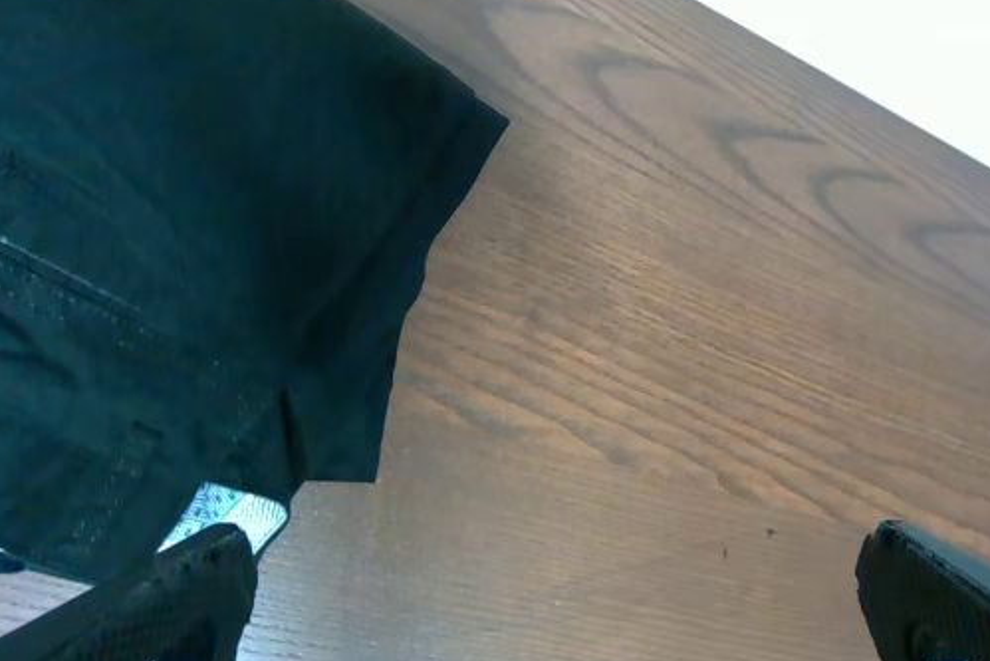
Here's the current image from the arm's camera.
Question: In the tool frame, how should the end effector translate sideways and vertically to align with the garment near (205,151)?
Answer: 0.143 metres left, then 0.023 metres up

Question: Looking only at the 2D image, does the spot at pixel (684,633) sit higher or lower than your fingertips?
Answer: lower

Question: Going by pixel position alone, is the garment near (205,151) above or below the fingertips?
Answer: above

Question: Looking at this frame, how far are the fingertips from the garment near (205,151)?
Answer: 0.241 metres

